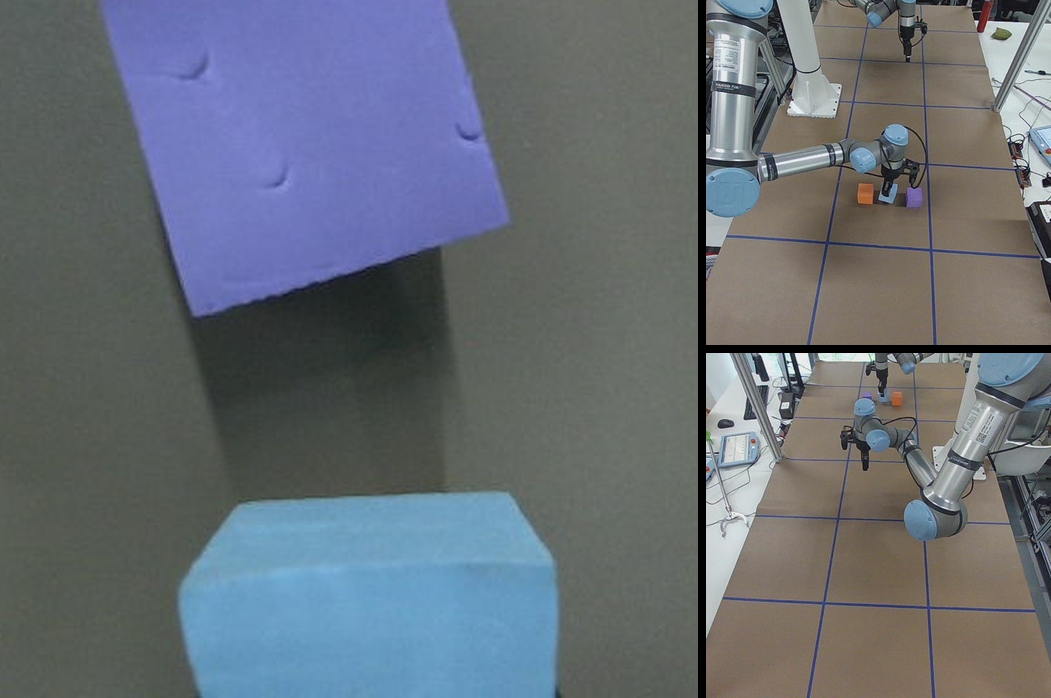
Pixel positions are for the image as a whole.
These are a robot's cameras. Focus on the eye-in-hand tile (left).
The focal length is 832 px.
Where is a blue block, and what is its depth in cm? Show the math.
Location: (371, 592)
Opposite edges: (179, 594), (558, 594)
Span in pixels = 558 - 179 = 379 px
Physical span: about 5.6 cm
Distance from the camera = focal length * physical span / span in pixels = 832 * 5.6 / 379 = 12.3 cm
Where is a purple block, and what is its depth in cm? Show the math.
Location: (306, 113)
Opposite edges: (144, 159), (463, 66)
Span in pixels = sqrt((463 - 144)^2 + (159 - 66)^2) = 332 px
Physical span: about 5.9 cm
Distance from the camera = focal length * physical span / span in pixels = 832 * 5.9 / 332 = 14.8 cm
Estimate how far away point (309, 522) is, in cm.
14.6
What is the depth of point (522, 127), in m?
0.214
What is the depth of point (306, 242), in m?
0.149
